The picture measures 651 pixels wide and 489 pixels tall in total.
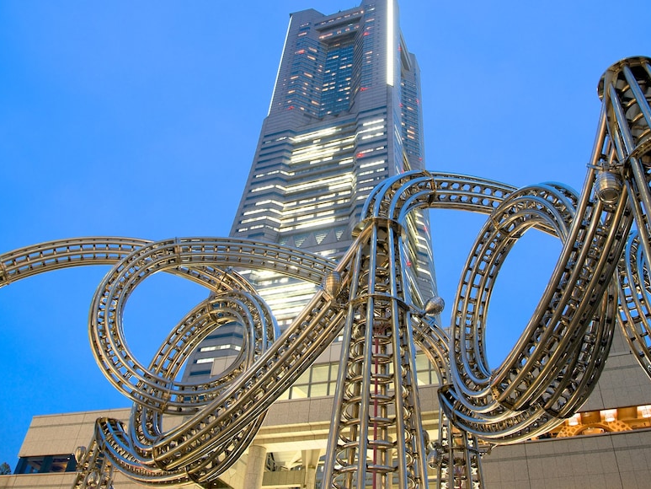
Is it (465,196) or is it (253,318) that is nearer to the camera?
(465,196)

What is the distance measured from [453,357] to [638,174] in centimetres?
814

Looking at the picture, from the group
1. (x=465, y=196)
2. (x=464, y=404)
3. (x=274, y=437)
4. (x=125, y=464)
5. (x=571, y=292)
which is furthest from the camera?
(x=274, y=437)

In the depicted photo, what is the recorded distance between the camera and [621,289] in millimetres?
13410

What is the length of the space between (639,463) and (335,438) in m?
18.0

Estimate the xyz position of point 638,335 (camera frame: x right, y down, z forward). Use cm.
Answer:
(778, 225, 1276)

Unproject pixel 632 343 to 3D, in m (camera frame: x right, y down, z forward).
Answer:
(7.90, 2.55, 13.25)

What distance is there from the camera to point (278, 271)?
1919cm

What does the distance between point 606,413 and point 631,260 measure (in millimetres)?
13343

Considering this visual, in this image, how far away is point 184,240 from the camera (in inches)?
744

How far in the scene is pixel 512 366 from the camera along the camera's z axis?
10.8 meters

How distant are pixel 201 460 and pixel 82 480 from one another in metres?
6.70

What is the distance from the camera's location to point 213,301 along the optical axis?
20421 mm

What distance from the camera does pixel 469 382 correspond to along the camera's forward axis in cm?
1301

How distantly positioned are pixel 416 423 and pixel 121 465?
12.9 meters

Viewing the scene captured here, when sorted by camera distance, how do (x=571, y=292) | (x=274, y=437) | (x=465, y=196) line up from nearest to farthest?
(x=571, y=292) < (x=465, y=196) < (x=274, y=437)

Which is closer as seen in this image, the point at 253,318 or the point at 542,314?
the point at 542,314

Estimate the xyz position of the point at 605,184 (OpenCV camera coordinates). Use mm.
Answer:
(4106, -880, 7546)

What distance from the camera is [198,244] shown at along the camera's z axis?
19.0 metres

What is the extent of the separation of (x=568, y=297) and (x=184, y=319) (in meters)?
14.5

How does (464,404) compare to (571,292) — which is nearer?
(571,292)

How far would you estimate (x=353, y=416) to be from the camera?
10586mm

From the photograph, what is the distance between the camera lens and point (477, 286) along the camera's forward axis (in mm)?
15041
